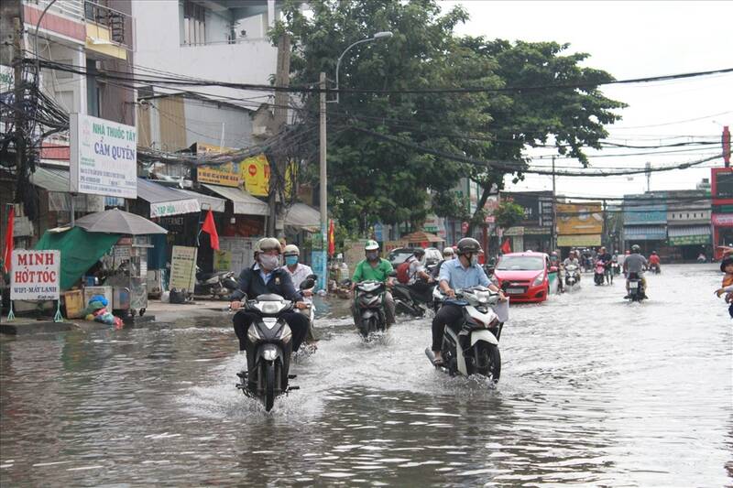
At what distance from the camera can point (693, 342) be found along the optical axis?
15.2 meters

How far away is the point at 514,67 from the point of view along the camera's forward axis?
164ft

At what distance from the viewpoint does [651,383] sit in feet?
34.8

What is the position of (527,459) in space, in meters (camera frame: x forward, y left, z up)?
(6.63, -1.13, -1.51)

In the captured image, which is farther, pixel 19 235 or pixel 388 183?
pixel 388 183

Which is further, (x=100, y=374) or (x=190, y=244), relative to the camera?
(x=190, y=244)

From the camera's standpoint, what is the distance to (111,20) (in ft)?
92.7

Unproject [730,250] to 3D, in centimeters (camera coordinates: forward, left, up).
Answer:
(1119, -430, -8)

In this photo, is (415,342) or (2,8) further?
(2,8)

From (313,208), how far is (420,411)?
1238 inches

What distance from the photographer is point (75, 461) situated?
6789 millimetres

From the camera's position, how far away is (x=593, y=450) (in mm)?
6887

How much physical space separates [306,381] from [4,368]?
4658mm

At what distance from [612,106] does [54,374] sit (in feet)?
138

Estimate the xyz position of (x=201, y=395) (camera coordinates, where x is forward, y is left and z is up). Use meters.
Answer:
(9.93, 1.73, -1.59)

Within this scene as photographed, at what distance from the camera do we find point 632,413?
8547mm

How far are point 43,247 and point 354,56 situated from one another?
65.7 feet

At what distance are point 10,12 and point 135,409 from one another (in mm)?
14106

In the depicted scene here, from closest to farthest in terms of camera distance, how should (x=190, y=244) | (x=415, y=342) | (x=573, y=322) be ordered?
(x=415, y=342) < (x=573, y=322) < (x=190, y=244)

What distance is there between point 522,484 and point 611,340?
10.7m

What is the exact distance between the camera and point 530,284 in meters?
28.2

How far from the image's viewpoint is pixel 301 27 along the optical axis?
37.5m

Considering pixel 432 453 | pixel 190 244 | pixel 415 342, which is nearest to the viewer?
pixel 432 453
